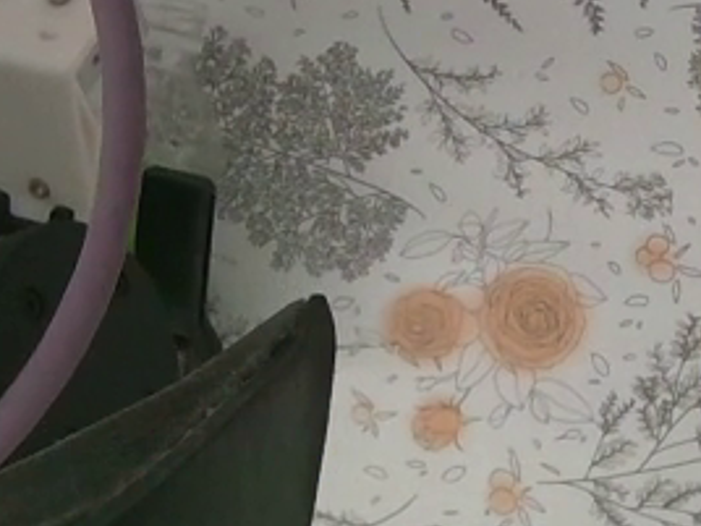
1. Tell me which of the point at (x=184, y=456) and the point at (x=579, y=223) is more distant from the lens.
The point at (x=579, y=223)
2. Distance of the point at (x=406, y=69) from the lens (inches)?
15.3 inches
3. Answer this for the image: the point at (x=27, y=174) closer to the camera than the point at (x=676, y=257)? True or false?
True
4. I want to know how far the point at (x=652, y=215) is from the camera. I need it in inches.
14.5 inches
